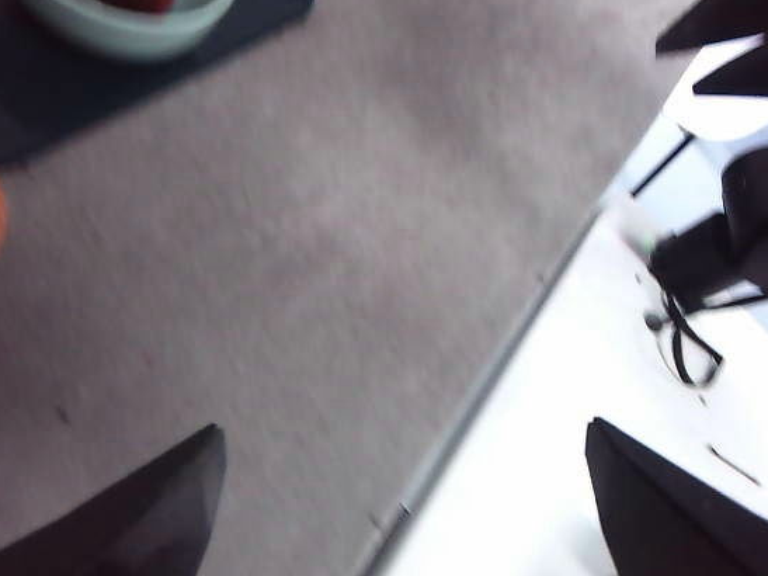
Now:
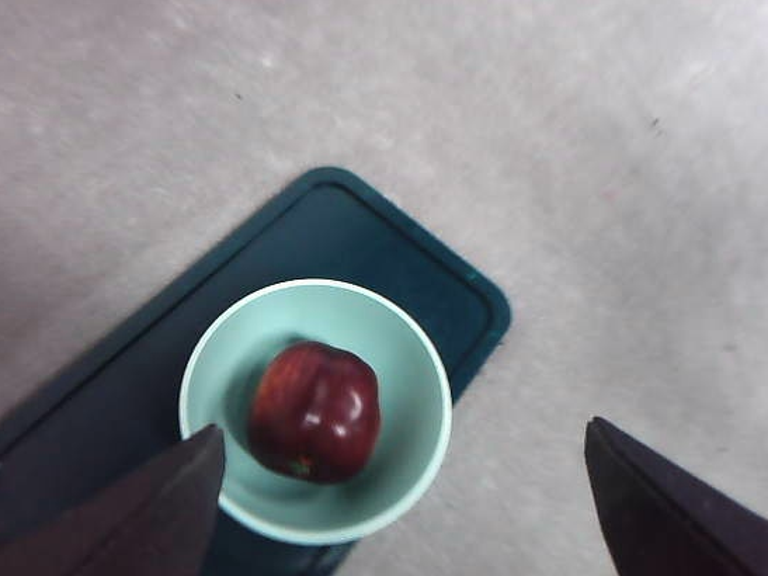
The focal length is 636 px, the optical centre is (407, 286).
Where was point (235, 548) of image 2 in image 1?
[17, 68]
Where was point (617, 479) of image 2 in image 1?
on the gripper
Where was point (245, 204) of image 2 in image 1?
out of view
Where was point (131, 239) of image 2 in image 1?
out of view
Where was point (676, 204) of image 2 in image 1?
out of view
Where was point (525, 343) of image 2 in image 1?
[323, 30]
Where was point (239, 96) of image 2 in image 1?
out of view
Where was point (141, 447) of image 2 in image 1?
out of view
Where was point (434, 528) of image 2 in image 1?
[212, 121]
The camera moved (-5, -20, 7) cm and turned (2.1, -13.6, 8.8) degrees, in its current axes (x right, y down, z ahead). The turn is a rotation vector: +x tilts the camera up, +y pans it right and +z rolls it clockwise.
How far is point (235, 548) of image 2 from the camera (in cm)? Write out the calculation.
In image 1: (17, 68)
Lens distortion: small
Without the rotation = (17, 68) rotated by (-2.1, 13.6, -8.8) degrees = (181, 160)
Shift in y = 160 - 548 = -388 px
Pixels from centre = 160 - 286 = -126 px
Depth = (focal length * move down - pixels from centre * move ahead) / shift = (636 * (-20) - (-126) * 7) / (-388) = (-12720 - (-882)) / (-388) = -11838 / (-388) = 30.5 cm
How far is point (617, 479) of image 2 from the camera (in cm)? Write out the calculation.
In image 1: it moves with the camera, so can't triangulate
Estimated depth ~ 10.5 cm
